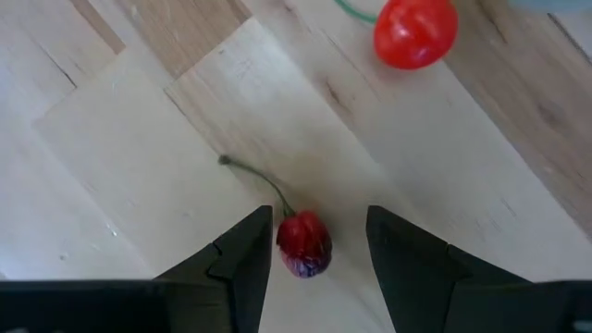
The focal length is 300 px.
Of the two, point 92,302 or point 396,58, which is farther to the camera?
point 396,58

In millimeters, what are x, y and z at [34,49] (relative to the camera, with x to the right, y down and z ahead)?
(-96, -44, 108)

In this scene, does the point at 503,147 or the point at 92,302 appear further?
the point at 503,147

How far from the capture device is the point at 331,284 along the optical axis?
116 mm

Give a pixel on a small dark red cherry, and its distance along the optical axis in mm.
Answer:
(302, 244), 98 mm

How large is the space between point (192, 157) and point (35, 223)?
0.064 meters

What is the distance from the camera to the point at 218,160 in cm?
11.2

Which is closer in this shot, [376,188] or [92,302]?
[92,302]

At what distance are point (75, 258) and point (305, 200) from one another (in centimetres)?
9.0

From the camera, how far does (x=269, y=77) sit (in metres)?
0.111

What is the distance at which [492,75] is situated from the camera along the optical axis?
0.113 meters

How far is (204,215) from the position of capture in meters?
0.113

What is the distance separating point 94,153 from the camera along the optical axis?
0.111 metres

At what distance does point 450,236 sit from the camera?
115 millimetres

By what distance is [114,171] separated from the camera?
111mm

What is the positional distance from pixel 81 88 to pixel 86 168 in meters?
0.030

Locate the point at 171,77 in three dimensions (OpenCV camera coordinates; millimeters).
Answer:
(-47, -34, 110)

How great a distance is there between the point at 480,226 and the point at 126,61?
149mm
